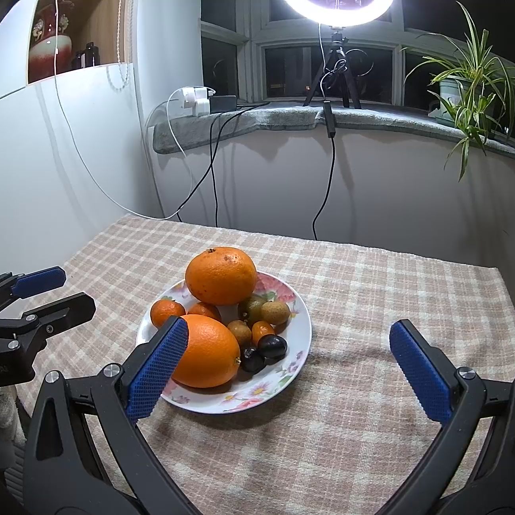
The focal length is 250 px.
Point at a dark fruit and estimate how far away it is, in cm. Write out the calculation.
Position in the image: (271, 346)
Opposite edges: (257, 344), (287, 349)
Size in the image = √((287 - 257)² + (349 - 344)²) = 30 px
Physical size ≈ 2.6 cm
Distance from the camera = focal length × physical size / size in the image = 250 × 2.6 / 30 = 21.7 cm
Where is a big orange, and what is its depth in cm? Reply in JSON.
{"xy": [209, 362], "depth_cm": 16.9}
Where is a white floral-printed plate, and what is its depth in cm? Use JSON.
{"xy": [264, 385], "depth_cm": 18.1}
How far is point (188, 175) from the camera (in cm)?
57.0
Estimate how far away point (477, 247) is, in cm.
44.5
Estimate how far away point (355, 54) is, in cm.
84.6
